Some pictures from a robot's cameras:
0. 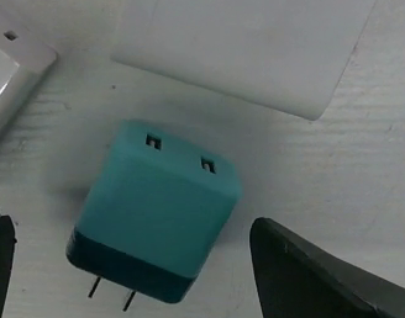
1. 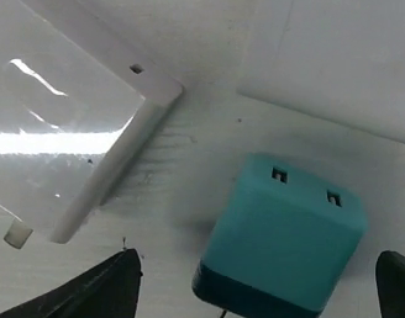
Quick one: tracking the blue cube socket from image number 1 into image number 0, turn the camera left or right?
left

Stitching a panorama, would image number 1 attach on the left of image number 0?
yes

